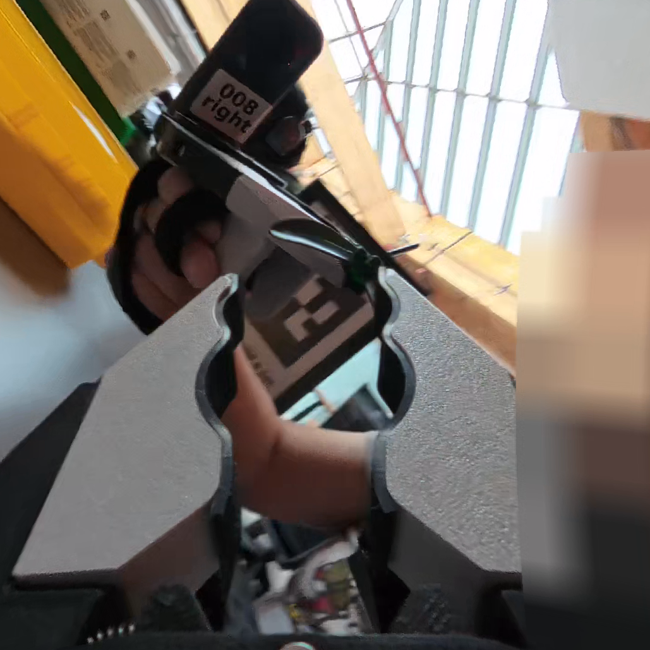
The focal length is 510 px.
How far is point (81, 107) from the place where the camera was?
61.1 centimetres

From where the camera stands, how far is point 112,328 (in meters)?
0.513

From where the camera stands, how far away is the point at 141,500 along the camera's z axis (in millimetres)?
72

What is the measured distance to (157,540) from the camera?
0.066m

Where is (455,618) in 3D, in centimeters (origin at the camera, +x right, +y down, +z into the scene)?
(1.6, 3.6, 6.3)

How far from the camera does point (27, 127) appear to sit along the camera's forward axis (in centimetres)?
43.1

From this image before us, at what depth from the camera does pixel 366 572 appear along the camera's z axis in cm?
42.0

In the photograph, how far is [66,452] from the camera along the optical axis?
79 millimetres

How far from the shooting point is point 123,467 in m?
0.076

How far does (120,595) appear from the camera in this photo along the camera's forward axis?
63mm
